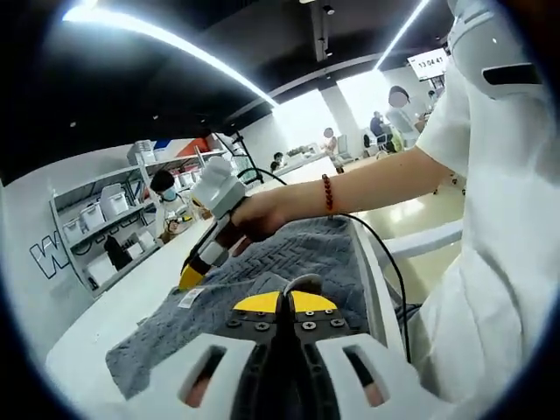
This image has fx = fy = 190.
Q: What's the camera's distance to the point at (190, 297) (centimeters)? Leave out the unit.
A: 23.9
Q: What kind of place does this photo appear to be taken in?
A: A bright indoor workshop or lab
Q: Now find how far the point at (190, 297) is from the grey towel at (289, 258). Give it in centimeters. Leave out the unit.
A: 16.8
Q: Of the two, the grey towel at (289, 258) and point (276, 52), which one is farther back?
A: point (276, 52)
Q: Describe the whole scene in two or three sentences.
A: A person in white reaches across a table, holding a white, black and yellow gripper device over a textured grey cloth. Behind them is a large room with shelves of bins, bright windows and strip lights on a dark ceiling. Several other people are in the background.
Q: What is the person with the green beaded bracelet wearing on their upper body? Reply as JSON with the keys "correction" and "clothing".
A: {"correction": "The bracelet is reddish-brown, not green", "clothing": "white top"}
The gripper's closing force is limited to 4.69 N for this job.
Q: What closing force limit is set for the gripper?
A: 4.69 N
